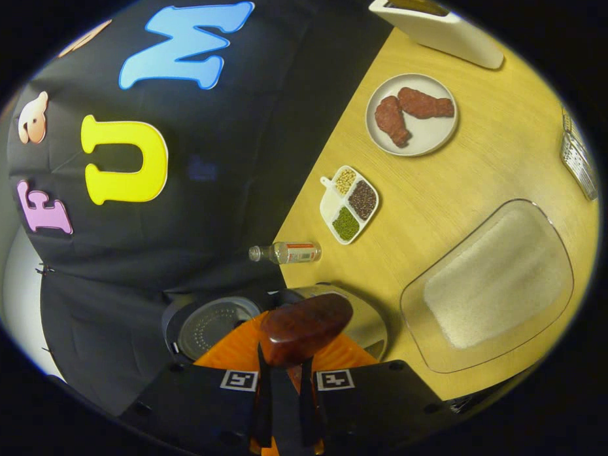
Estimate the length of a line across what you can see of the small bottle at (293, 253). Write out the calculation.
Physical span ≈ 19.8 cm
Endpoints: (248, 253), (321, 253)
Span in the image = 321 - 248 = 73 px
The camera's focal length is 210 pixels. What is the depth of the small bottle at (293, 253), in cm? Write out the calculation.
Distance = focal length × physical span / span in the image = 210 × 19.8 / 73 = 57.0 cm
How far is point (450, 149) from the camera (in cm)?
24.4
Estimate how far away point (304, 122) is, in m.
0.54
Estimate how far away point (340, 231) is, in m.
0.49
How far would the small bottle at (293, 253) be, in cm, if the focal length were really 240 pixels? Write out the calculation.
Distance = focal length × physical span / span in the image = 240 × 19.8 / 73 = 65.1 cm
